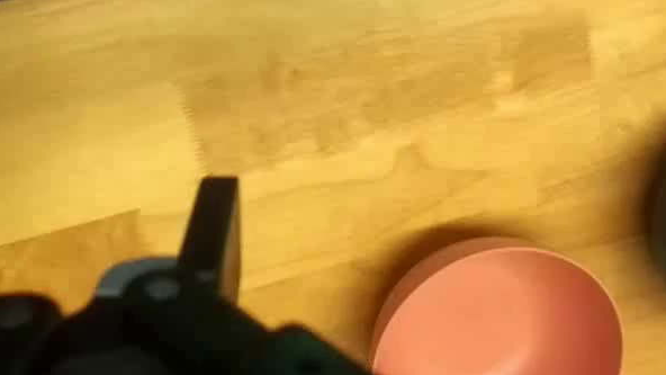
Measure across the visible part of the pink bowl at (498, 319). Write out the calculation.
True span ≈ 16.3 cm
Edge pixels: (376, 322), (614, 308)
Apparent span = √((614 - 376)² + (322 - 308)²) = 238 px
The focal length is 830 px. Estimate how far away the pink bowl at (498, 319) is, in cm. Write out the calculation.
Distance from the camera = focal length · true span / apparent span = 830 · 16.3 / 238 = 56.8 cm
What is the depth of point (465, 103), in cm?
55.7
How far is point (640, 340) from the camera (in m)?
0.624
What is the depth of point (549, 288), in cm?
58.4
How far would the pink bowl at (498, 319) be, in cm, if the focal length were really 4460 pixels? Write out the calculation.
Distance from the camera = focal length · true span / apparent span = 4460 · 16.3 / 238 = 305.5 cm
